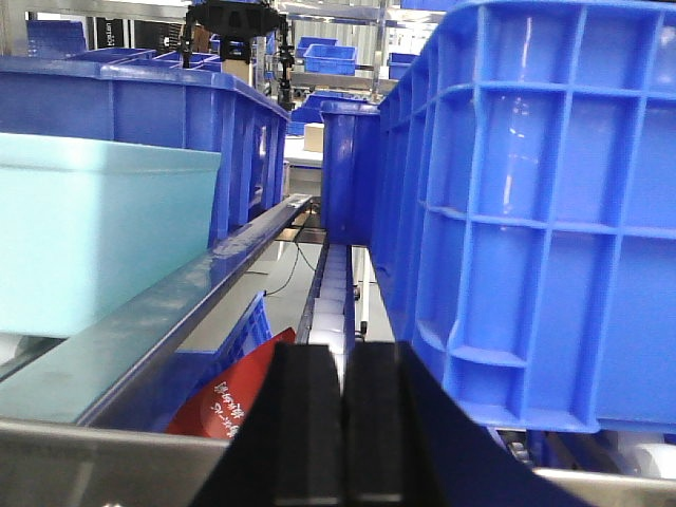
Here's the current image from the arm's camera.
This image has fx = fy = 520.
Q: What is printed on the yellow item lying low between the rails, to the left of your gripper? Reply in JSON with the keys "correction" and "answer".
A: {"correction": "The item is red, not yellow.", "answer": "White writing"}
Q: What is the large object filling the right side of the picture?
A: It is a blue plastic bin with raised ribs on its side.
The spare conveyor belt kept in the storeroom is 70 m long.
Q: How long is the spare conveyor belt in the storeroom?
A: The spare conveyor belt is 70 m long.
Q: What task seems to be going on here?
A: Plastic bins seem to be being handled or moved along a conveyor or rail system.
Q: The bin at x=100, y=243 and pixel x=191, y=195: which of them is farther from the lens?
A: pixel x=191, y=195
Q: Find the depth of pixel x=58, y=348. Use cm. Leave out the unit.
A: 23.6
